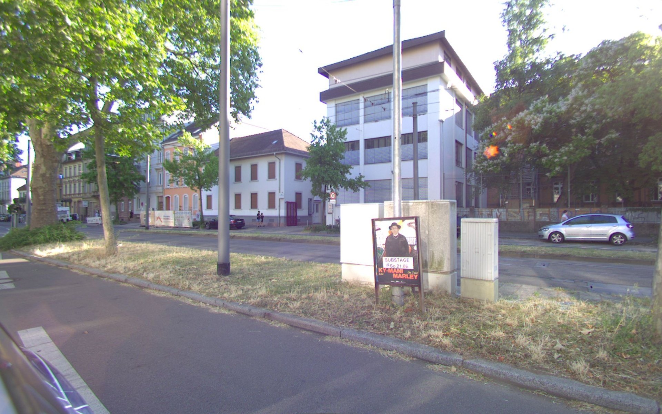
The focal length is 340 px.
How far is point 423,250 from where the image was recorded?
4296 millimetres

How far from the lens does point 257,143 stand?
43.4 meters

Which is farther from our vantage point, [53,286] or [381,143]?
[381,143]

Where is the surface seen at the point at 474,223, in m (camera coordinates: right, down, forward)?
(2.18, 0.24, 5.05)

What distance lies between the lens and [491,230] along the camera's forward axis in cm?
489

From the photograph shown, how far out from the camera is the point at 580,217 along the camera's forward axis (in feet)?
59.4

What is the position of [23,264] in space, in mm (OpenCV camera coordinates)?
(-8988, 1700, 10246)

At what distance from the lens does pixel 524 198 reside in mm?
35783

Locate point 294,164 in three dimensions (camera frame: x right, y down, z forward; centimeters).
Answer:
(-345, -451, 3848)

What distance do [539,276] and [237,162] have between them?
37.2 m

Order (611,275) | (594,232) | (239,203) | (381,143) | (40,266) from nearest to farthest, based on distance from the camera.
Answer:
(611,275) < (40,266) < (594,232) < (381,143) < (239,203)

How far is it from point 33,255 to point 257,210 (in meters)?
27.5

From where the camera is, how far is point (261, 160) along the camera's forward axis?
128ft

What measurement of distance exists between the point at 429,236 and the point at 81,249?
41.0ft

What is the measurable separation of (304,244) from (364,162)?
15703 millimetres

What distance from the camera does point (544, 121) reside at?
68.3 ft

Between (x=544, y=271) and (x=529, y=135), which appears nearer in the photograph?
(x=544, y=271)

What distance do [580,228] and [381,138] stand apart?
16.7 m

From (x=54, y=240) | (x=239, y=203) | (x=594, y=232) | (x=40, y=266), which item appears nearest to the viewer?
(x=40, y=266)

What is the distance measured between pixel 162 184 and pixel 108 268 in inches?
1854

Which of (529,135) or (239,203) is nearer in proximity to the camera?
(529,135)

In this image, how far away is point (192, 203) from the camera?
46606 mm

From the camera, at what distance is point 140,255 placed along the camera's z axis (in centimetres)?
998
